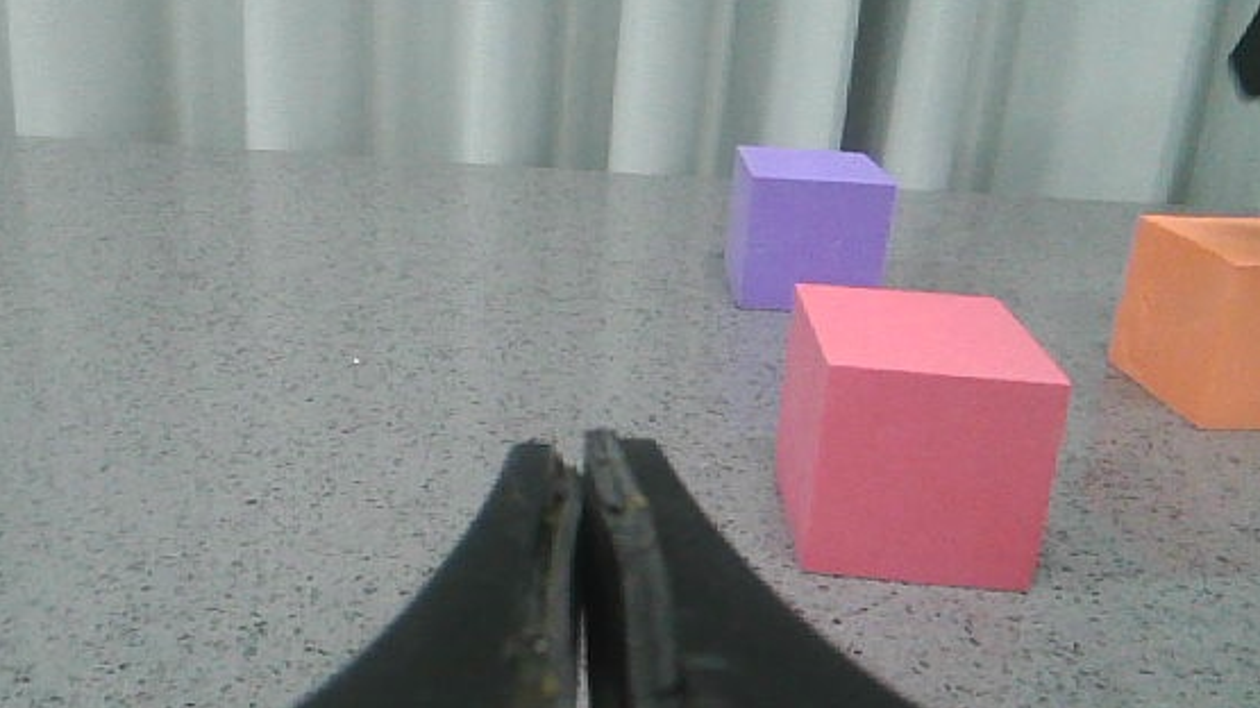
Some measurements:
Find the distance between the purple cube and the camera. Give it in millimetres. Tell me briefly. Roughly 473 millimetres.
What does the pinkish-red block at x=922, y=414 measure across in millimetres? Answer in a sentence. I'd say 79 millimetres.
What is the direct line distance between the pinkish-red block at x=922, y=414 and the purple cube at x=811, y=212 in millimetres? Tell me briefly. approx 201 millimetres
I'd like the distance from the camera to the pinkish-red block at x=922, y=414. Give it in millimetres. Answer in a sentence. The camera is 282 millimetres from the pinkish-red block at x=922, y=414.
